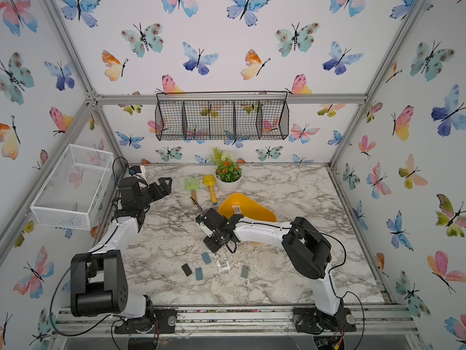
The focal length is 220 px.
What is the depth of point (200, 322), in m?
0.763
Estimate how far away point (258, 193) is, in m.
1.109
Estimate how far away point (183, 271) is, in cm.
86.2
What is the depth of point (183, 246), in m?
0.932
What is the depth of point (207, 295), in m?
0.816
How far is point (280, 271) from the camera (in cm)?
86.8
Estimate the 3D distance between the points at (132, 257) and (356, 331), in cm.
85.1
